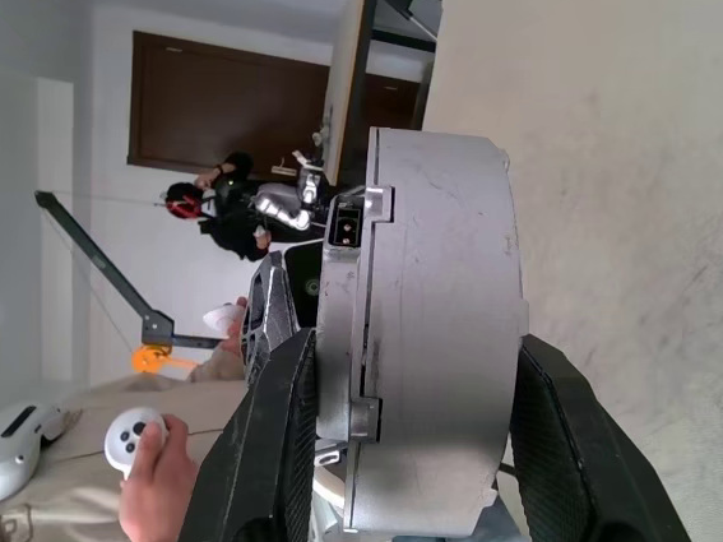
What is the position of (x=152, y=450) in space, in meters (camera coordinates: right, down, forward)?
(-0.190, 0.164, 0.453)

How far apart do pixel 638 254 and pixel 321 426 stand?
20.5 cm

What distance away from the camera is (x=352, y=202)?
4.11 inches

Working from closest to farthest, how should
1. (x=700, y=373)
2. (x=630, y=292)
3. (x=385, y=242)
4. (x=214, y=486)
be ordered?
1. (x=214, y=486)
2. (x=385, y=242)
3. (x=700, y=373)
4. (x=630, y=292)

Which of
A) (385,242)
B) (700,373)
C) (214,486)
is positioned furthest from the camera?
(700,373)

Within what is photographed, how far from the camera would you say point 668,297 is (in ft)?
0.721

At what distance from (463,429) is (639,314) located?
0.621 feet

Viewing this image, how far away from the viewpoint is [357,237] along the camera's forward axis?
0.323ft

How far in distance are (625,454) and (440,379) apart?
2.7 centimetres

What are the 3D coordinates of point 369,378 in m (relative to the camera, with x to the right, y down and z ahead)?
(0.001, 0.017, 0.082)

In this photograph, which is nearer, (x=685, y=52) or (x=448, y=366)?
(x=448, y=366)

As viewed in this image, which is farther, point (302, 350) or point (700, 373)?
point (700, 373)

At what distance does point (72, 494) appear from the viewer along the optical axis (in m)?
0.522

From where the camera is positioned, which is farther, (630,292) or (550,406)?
(630,292)

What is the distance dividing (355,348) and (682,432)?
0.186 meters

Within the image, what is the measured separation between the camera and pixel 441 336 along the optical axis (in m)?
0.082

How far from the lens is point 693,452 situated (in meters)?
0.199

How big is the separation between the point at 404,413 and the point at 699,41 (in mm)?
232

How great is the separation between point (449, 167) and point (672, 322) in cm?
17.1

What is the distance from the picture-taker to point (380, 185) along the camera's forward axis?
9.4 centimetres

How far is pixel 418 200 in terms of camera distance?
0.302ft

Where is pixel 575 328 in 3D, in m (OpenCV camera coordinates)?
(0.119, 0.032, 0.282)

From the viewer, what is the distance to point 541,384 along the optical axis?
0.263 feet
